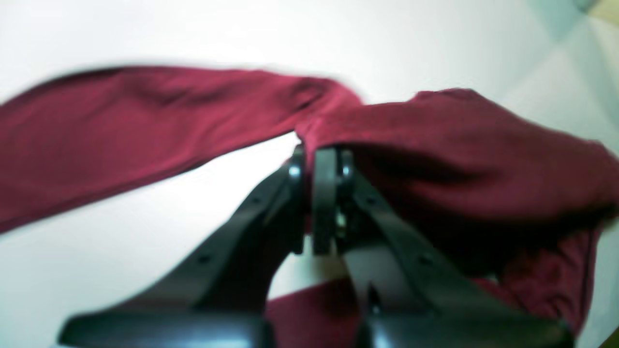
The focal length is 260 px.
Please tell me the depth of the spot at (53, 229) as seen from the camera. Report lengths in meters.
0.200m
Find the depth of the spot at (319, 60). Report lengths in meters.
0.297m
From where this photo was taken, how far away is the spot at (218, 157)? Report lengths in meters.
0.244m
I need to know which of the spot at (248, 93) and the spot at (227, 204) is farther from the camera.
the spot at (248, 93)
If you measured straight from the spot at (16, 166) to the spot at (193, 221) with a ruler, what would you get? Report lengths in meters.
0.153m
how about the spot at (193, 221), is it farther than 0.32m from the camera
no
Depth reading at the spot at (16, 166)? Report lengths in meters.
0.213m
